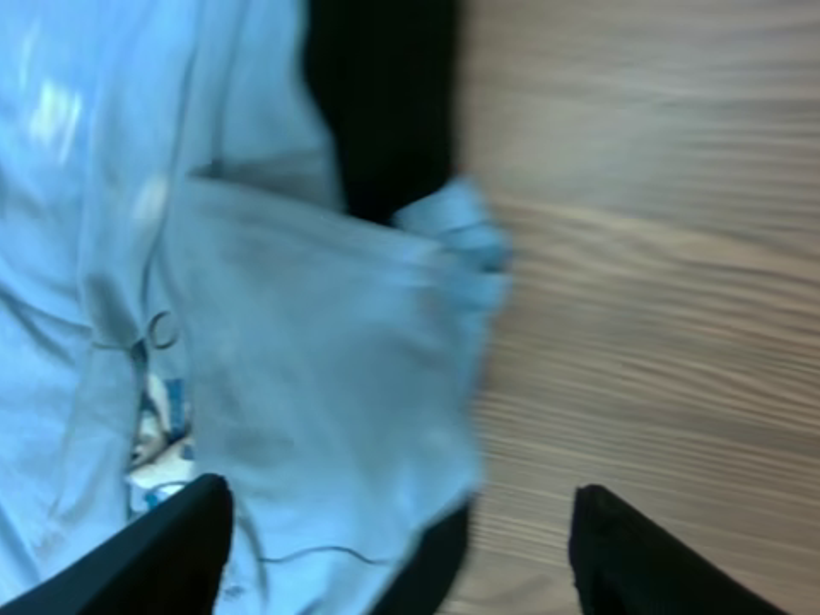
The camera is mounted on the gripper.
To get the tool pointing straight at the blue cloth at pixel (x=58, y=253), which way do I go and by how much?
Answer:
Left 12.3 cm / up 0.4 cm.
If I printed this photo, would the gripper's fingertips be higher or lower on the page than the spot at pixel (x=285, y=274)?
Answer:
Lower.
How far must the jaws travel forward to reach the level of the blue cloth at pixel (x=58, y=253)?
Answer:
11.3 cm.
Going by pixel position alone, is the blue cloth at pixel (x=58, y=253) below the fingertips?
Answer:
No.
